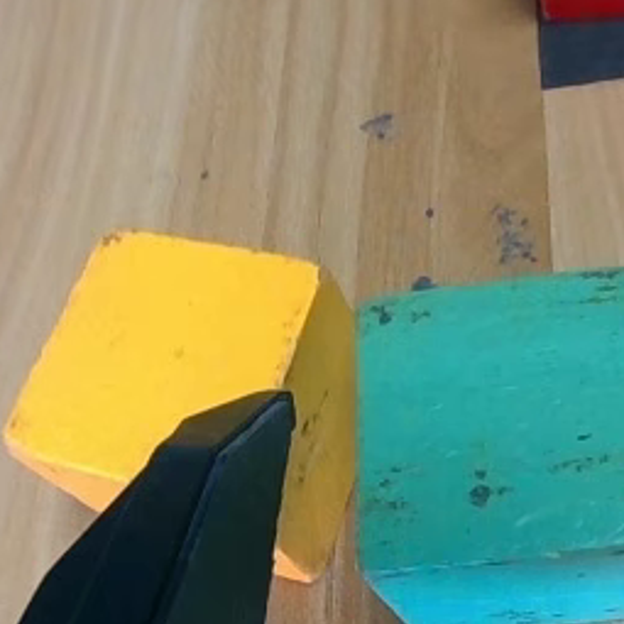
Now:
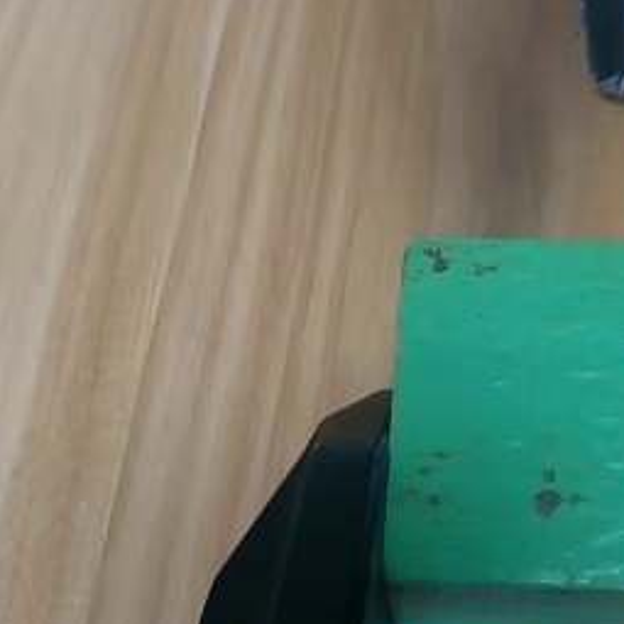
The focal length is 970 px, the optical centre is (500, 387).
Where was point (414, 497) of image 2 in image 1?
moved
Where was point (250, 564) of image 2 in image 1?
on the gripper
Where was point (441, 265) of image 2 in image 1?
moved
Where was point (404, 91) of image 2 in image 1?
out of view
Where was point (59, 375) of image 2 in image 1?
out of view
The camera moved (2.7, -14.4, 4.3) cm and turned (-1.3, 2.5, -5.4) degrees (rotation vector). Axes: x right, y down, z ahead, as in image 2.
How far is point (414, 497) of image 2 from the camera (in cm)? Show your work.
Same point in image 1: it moved, so can't triangulate
Depth by eye ≈ 10.2 cm
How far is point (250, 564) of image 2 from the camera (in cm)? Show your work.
Same point in image 1: it moves with the camera, so can't triangulate
Depth by eye ≈ 9.1 cm
